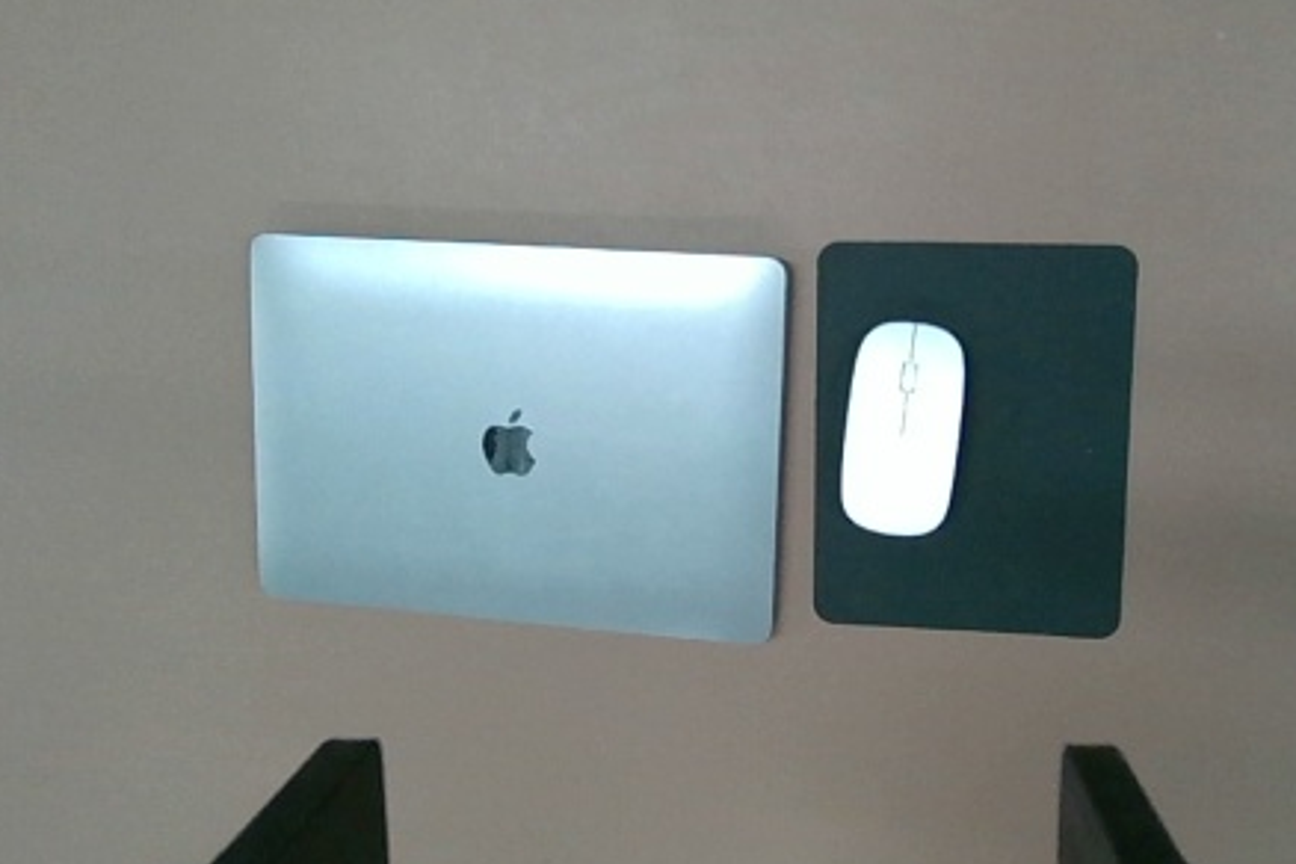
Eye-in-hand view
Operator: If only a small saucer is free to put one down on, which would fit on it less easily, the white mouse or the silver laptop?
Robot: The silver laptop.
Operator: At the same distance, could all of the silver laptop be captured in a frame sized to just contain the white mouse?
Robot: No.
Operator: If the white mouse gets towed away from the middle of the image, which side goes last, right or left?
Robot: Left.
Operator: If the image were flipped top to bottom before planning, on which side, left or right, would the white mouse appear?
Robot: Right.
